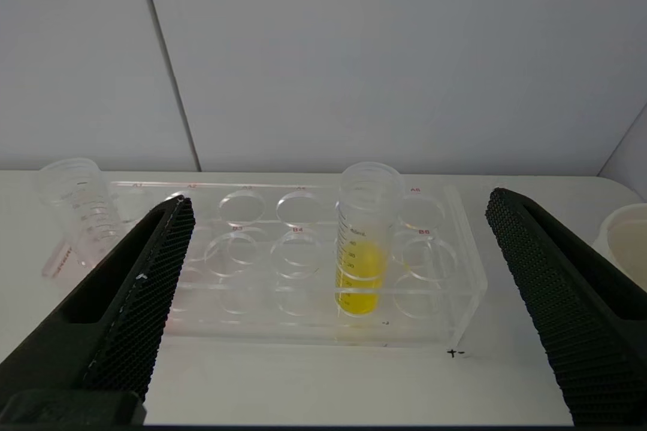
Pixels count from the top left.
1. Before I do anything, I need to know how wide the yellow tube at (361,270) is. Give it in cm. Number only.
2.6
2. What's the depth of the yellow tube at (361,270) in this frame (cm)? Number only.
20.2
